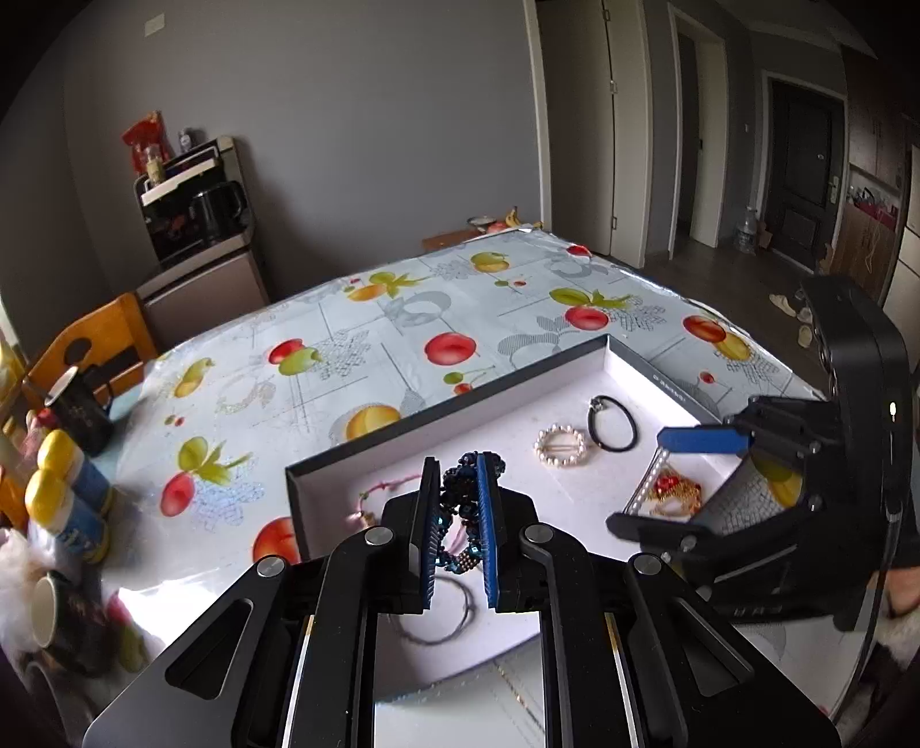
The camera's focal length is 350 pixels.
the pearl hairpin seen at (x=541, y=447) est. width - 4.1 centimetres
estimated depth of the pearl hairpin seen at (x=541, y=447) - 25.9 centimetres
